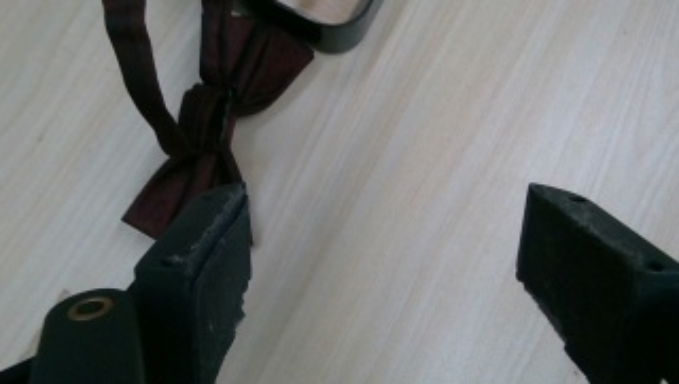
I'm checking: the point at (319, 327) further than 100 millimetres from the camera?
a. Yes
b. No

a

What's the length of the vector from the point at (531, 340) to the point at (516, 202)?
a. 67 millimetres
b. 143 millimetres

a

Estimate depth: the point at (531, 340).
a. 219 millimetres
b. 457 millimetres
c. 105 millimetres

a

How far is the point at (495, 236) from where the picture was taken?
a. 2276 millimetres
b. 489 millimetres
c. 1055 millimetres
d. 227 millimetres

d

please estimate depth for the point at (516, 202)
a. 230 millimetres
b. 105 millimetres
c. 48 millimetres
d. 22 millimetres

a

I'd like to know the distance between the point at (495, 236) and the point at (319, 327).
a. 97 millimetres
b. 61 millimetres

a

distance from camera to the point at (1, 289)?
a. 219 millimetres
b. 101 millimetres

a

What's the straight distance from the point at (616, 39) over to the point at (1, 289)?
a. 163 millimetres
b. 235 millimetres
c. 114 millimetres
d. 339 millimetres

d

